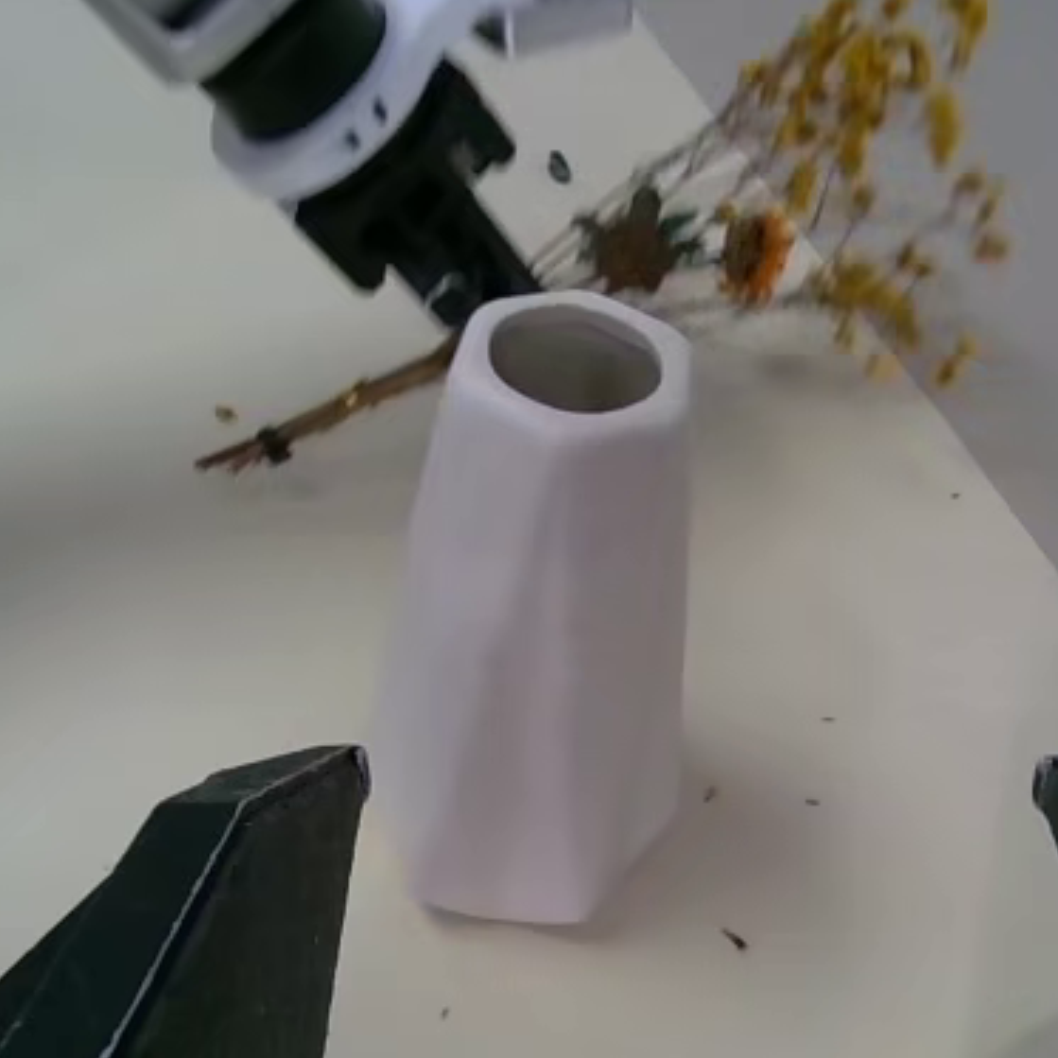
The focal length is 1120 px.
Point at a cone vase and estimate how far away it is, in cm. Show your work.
Position in the image: (543, 659)
Endpoints: (403, 602), (683, 614)
Size in the image = √((683 − 403)² + (614 − 602)²) = 280 px
Physical size ≈ 5.6 cm
Depth = focal length × physical size / size in the image = 1120 × 5.6 / 280 = 22.4 cm
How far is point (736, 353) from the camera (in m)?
0.45
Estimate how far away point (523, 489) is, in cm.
19.2
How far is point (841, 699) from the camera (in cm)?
34.5
